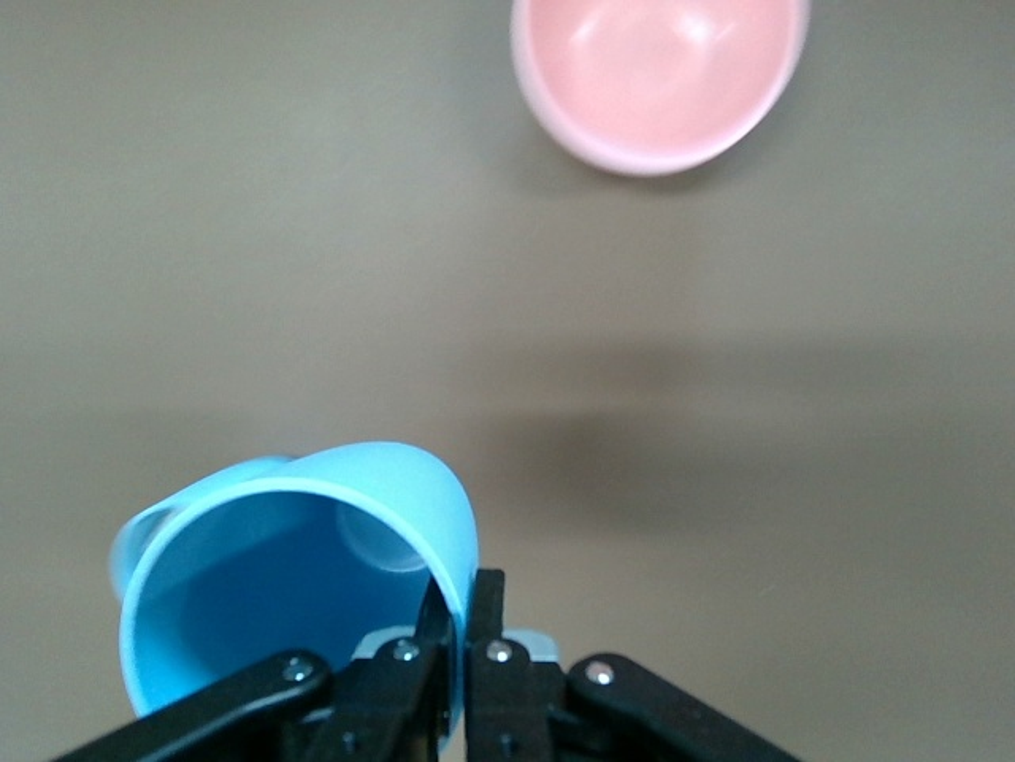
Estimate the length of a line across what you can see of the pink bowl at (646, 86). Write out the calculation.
Physical span: about 12.7 cm
Edges: (520, 87), (784, 87)
Apparent span = 784 - 520 = 264 px
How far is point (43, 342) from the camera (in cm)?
39.6
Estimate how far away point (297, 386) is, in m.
0.394
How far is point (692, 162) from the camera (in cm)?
30.3
